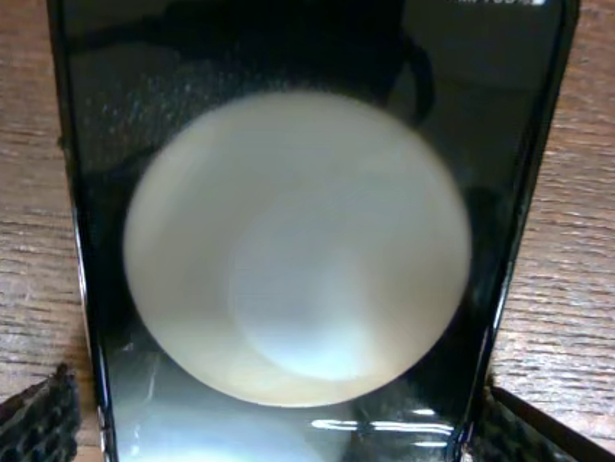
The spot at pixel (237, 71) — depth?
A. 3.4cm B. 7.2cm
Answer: B
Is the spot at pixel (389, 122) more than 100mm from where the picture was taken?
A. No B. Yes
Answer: A
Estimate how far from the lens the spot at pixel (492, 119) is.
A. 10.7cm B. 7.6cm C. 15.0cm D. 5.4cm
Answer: B
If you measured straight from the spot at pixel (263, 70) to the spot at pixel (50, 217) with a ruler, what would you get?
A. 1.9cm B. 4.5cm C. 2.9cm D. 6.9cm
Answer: B
